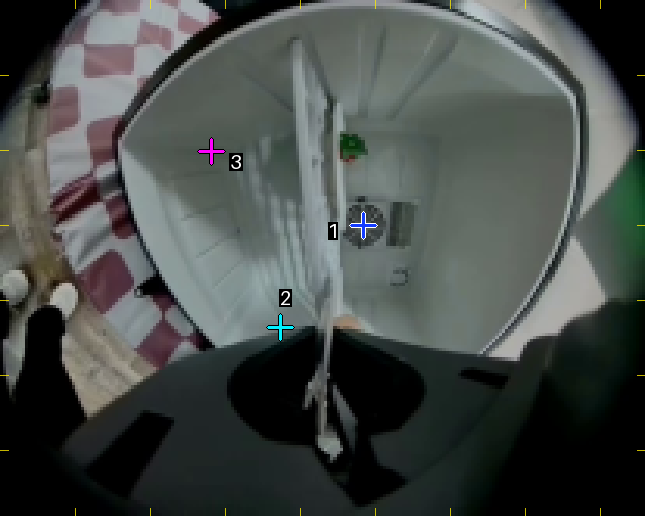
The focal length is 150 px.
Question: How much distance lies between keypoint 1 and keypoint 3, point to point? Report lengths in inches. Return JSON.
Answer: {"value_in": 11.7}

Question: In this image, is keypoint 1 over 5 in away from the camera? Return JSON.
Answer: {"value": true}

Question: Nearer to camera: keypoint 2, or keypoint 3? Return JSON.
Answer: {"value": "keypoint 3"}

